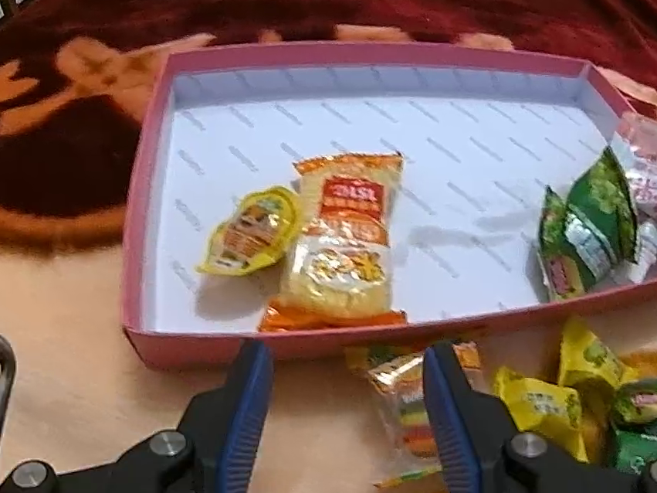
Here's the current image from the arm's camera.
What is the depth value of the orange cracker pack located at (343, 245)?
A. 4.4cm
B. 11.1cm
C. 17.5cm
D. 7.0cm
C

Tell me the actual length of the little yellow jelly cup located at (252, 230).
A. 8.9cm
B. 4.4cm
B

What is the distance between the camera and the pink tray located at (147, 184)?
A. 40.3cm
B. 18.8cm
B

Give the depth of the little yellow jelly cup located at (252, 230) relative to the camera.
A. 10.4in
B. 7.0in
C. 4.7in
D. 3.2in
B

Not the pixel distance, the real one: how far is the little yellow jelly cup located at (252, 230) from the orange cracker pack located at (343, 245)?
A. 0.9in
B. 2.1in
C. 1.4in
C

